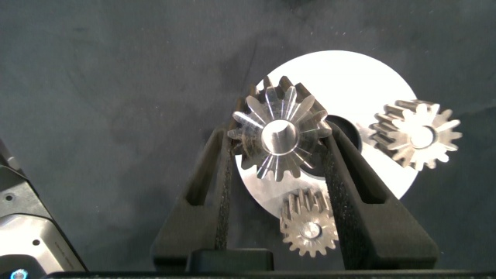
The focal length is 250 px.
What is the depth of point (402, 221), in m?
0.070
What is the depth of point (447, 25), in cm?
16.3
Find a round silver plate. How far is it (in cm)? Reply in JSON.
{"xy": [353, 84], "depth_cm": 17.1}
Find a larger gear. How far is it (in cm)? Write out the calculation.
Position in the image: (414, 136)
Opposite edges: (407, 166), (424, 101)
Size in pixels = sqrt((424 - 407)^2 + (166 - 101)^2) = 67 px
True size: about 3.9 cm
Depth = focal length * true size / size in pixels = 250 * 3.9 / 67 = 14.6 cm
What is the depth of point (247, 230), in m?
0.217
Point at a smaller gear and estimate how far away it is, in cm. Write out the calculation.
Position in the image: (308, 231)
Opposite edges: (299, 190), (314, 256)
Size in pixels = sqrt((314 - 299)^2 + (256 - 190)^2) = 68 px
True size: about 4.6 cm
Depth = focal length * true size / size in pixels = 250 * 4.6 / 68 = 16.9 cm
